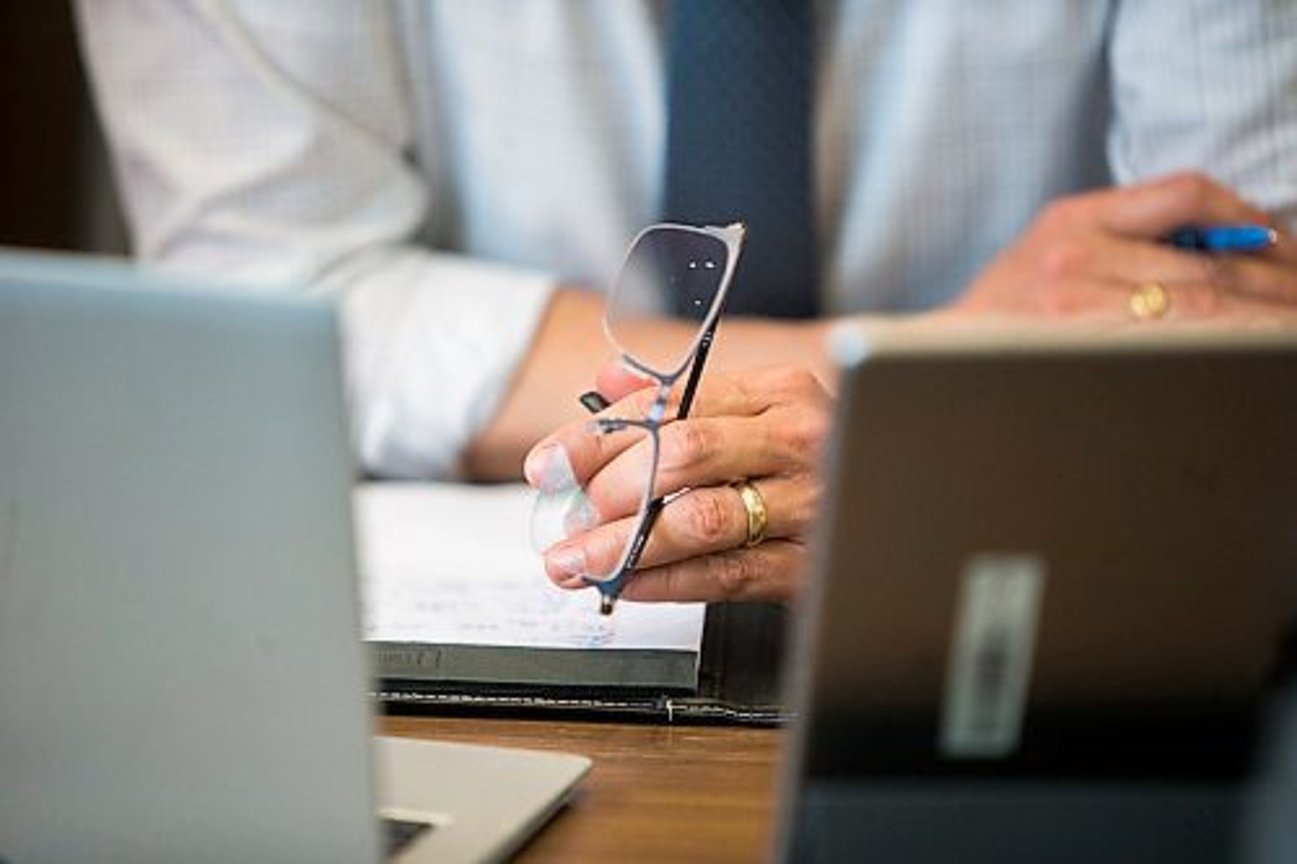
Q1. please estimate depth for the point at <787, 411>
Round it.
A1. 43 inches

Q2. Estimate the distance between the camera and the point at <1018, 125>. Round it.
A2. 60 inches

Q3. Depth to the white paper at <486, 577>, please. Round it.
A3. 46 inches

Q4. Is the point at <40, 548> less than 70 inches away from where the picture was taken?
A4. Yep

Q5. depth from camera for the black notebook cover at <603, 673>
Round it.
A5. 42 inches

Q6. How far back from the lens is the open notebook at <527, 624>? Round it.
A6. 43 inches

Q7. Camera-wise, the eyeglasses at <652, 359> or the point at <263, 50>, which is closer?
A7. The eyeglasses at <652, 359>

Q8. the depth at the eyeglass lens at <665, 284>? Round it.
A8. 42 inches

